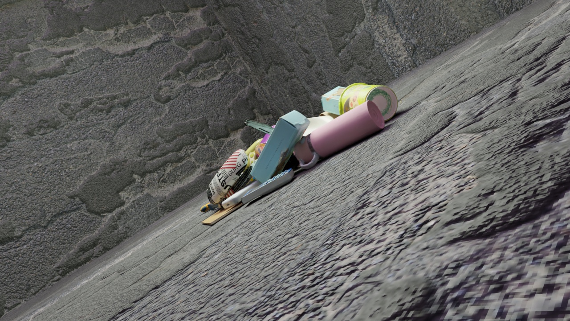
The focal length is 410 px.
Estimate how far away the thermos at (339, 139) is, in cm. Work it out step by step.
Edge pixels: (295, 156), (380, 111)
Actual size across the view ≈ 20.3 cm
Apparent size = √((380 − 295)² + (156 − 111)²) = 96 px
Distance = focal length × actual size / apparent size = 410 × 20.3 / 96 = 86.7 cm
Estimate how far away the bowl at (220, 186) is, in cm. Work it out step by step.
Edge pixels: (209, 202), (239, 176)
Actual size across the view ≈ 11.1 cm
Apparent size = √((239 − 209)² + (202 − 176)²) = 40 px
Distance = focal length × actual size / apparent size = 410 × 11.1 / 40 = 113.8 cm
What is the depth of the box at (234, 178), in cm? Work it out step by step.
Edge pixels: (254, 154), (209, 203)
Actual size across the view ≈ 16.5 cm
Apparent size = √((254 − 209)² + (203 − 154)²) = 67 px
Distance = focal length × actual size / apparent size = 410 × 16.5 / 67 = 101.0 cm
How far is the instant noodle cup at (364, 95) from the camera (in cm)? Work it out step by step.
Edge pixels: (340, 96), (397, 105)
Actual size across the view ≈ 13.4 cm
Apparent size = √((397 − 340)² + (105 − 96)²) = 58 px
Distance = focal length × actual size / apparent size = 410 × 13.4 / 58 = 94.7 cm
